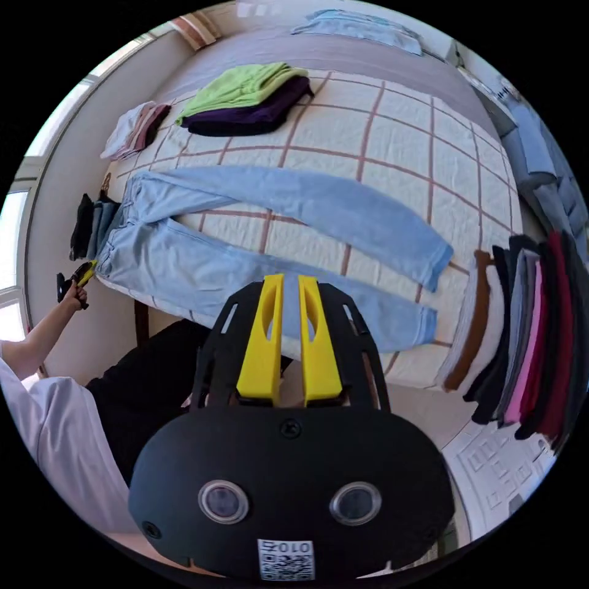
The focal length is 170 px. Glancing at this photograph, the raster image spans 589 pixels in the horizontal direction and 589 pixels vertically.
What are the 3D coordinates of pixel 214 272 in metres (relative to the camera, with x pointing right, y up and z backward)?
(-0.203, 0.075, -0.408)

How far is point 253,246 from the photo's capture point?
391mm

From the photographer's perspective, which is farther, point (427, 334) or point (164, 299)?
point (164, 299)

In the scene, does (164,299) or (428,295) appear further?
(164,299)

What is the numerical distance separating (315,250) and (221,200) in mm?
278

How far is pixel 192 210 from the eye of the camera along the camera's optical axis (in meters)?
0.399

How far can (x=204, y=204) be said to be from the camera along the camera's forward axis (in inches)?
15.26

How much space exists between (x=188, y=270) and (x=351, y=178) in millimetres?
486

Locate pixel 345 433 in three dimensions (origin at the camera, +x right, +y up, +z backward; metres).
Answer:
(0.016, -0.041, -0.043)

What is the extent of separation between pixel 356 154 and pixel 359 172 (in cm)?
5.6

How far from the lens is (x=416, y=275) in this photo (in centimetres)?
33.8

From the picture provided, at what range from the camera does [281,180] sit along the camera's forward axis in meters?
0.344

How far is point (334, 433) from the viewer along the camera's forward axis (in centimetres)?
4.3

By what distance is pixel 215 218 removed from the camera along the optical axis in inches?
15.61

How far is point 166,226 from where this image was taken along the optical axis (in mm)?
412

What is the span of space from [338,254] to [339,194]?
136 millimetres

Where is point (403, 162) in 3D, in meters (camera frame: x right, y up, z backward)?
(0.276, 0.349, -0.296)

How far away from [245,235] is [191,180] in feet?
0.923

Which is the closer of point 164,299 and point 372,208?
point 372,208

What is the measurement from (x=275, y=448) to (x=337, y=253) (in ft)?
1.218

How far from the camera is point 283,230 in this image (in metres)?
0.376
